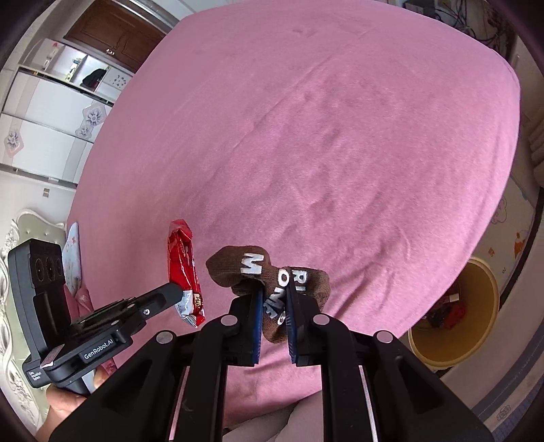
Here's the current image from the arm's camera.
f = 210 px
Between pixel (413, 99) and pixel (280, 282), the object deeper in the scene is pixel (413, 99).
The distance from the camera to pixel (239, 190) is 0.321 meters.
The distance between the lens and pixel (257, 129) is 0.318 meters.
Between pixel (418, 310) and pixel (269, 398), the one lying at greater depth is pixel (269, 398).
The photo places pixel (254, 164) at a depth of 0.312 meters.
